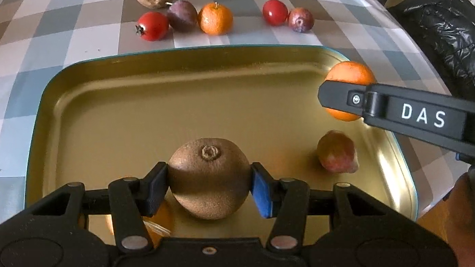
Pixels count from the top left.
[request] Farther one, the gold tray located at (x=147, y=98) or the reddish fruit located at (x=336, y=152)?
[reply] the gold tray
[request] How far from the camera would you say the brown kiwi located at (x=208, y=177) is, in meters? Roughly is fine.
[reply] 0.13 meters
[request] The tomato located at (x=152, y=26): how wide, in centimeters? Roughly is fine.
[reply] 4 centimeters
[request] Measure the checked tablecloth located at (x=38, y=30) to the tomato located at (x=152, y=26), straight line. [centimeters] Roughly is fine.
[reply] 18 centimeters
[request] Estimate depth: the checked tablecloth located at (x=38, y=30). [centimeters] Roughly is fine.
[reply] 28 centimeters
